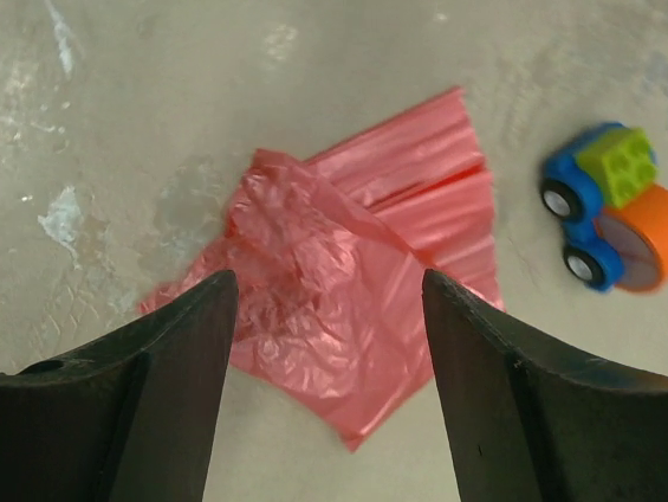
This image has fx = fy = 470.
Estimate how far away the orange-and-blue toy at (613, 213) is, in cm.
26.0
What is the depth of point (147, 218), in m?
0.203
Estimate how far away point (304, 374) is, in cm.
22.5
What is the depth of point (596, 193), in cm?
25.0
